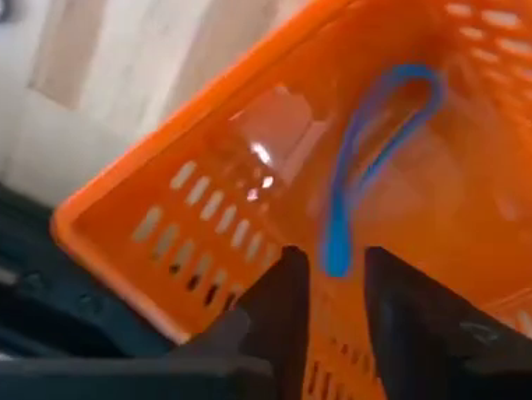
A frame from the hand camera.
**Question:** Can you confirm the jaws are lined up with the orange rectangular plastic basket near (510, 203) to within 4 cm?
(A) No
(B) Yes
**Answer:** (A) No

**Question:** Looking down the gripper's axis, how far ahead of the tips is the orange rectangular plastic basket?
(A) 4.9 cm
(B) 2.9 cm
**Answer:** (A) 4.9 cm

